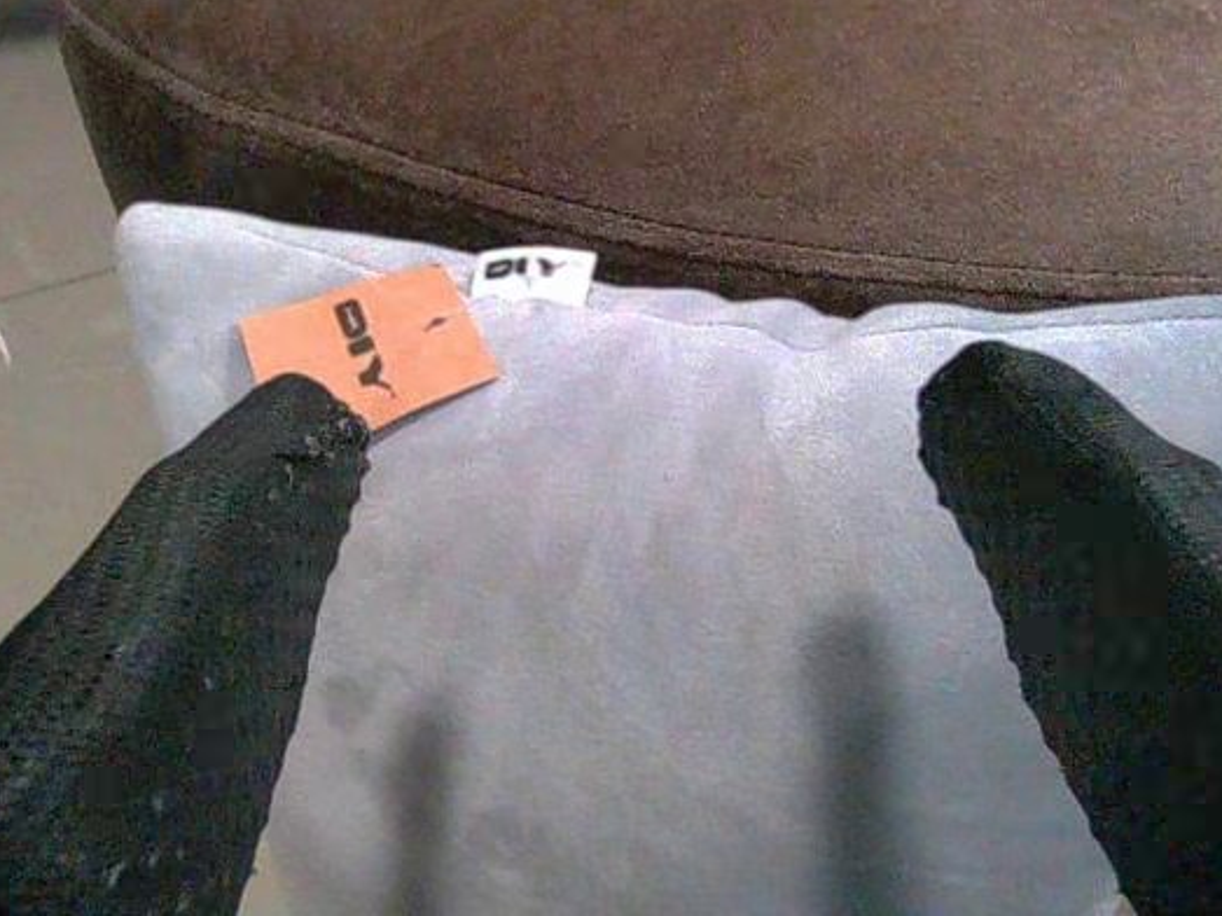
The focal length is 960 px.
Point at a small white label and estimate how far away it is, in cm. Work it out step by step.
Pixel: (557, 274)
Endpoints: (474, 270), (593, 279)
Size in pixels = √((593 − 474)² + (279 − 270)²) = 119 px
True size ≈ 3.0 cm
Depth = focal length × true size ÷ size in pixels = 960 × 3.0 ÷ 119 = 24.2 cm
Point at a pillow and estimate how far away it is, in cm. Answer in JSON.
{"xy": [660, 653], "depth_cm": 18.4}
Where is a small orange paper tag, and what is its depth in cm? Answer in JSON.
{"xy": [391, 342], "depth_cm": 21.9}
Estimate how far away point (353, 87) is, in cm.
27.9
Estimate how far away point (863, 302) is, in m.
0.251
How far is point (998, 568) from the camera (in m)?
0.092
